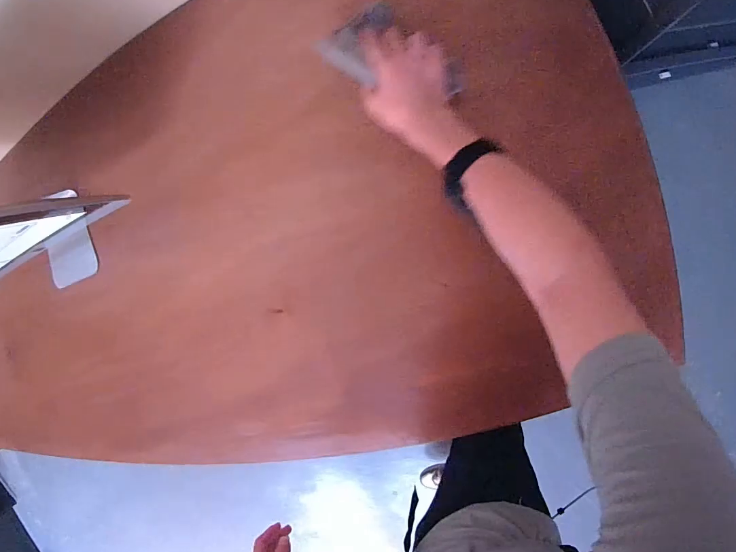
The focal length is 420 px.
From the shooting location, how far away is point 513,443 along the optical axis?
0.744 meters

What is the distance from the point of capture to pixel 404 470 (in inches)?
57.94

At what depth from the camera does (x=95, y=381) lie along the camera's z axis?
0.803 metres

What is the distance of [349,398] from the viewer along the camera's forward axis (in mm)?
606

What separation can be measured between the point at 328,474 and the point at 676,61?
6.267 ft

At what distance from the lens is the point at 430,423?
0.585m

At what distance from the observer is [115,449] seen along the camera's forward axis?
911 millimetres

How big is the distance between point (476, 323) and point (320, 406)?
0.268 meters

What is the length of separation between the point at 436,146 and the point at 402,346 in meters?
0.275

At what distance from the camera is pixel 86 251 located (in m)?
0.676

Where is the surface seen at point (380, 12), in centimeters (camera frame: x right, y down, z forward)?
(2.1, -34.2, 46.6)

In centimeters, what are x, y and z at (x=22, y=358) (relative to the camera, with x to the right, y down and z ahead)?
(-103.1, 26.8, 91.7)

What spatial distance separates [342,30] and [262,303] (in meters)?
0.405

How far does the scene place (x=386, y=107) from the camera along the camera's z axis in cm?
45.4

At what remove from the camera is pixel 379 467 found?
1466 millimetres

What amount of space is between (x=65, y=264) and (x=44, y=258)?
0.281 feet

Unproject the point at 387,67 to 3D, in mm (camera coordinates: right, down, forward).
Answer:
(26, -247, 453)

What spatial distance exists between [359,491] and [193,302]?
121.6cm
